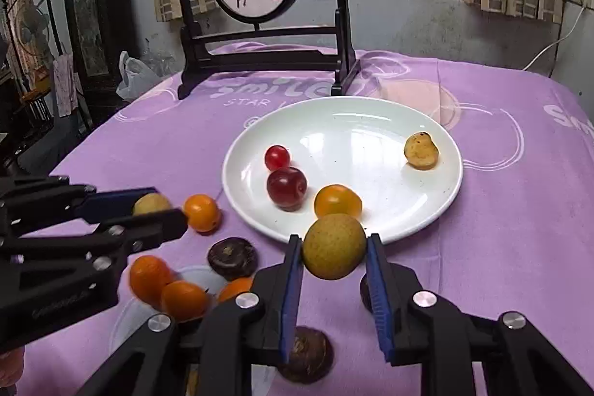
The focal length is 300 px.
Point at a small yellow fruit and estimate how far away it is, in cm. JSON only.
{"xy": [333, 244], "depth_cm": 10.9}
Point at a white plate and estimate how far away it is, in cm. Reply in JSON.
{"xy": [349, 141], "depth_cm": 37.5}
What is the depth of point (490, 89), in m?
0.446
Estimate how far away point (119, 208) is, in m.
0.140
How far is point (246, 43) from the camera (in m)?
0.721
